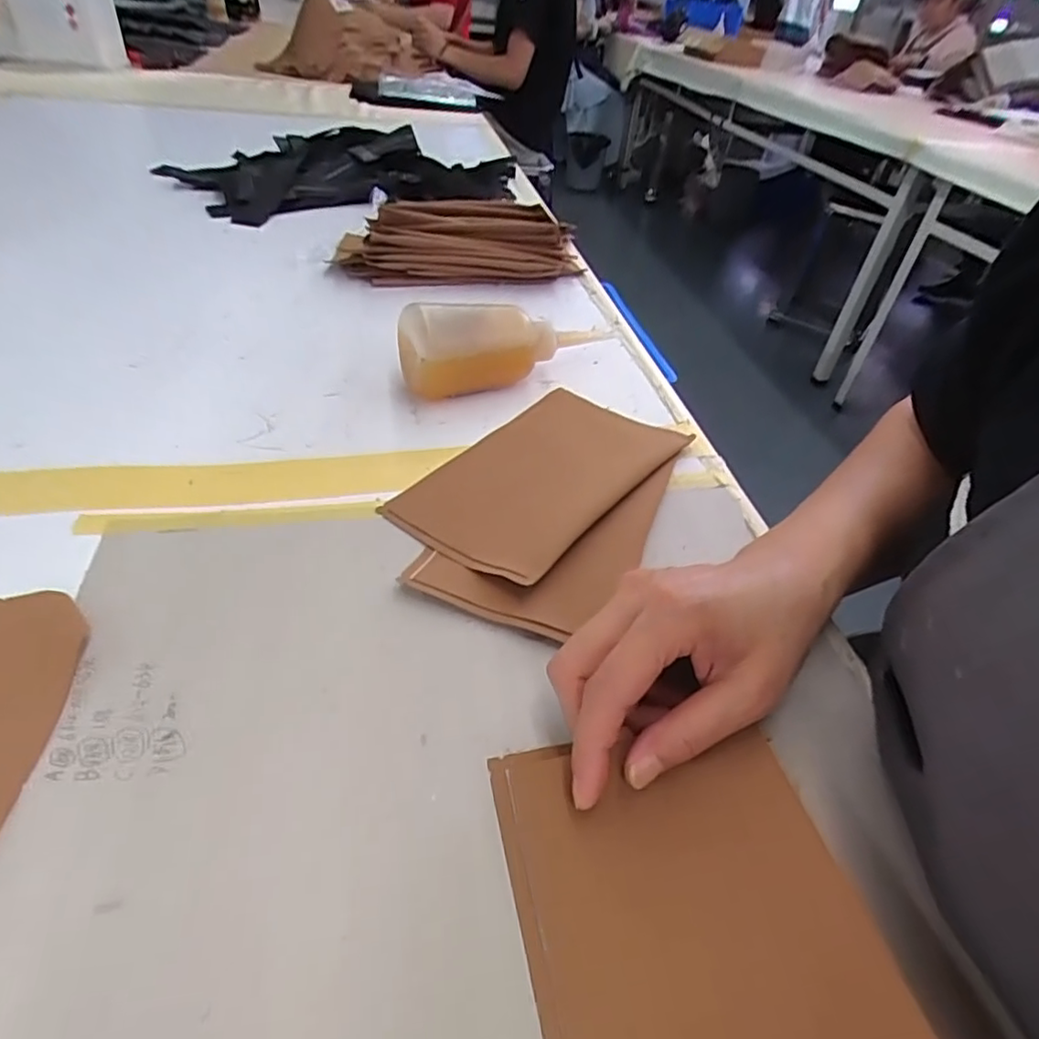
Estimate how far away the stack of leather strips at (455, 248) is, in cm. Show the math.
Opposite edges: (331, 258), (579, 258)
Actual size ≈ 24.8 cm
Apparent size = 579 - 331 = 248 px
Focal length ≈ 620 px
Distance from the camera = focal length · actual size / apparent size = 620 · 24.8 / 248 = 62.0 cm
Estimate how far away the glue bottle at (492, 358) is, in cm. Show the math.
Opposite edges: (397, 334), (611, 334)
Actual size ≈ 16.3 cm
Apparent size = 611 - 397 = 214 px
Distance from the camera = focal length · actual size / apparent size = 620 · 16.3 / 214 = 47.2 cm
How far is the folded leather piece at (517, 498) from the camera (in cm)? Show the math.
Opposite edges: (380, 512), (689, 437)
Actual size ≈ 20.2 cm
Apparent size = √((689 - 380)² + (512 - 437)²) = 318 px
Distance from the camera = focal length · actual size / apparent size = 620 · 20.2 / 318 = 39.4 cm
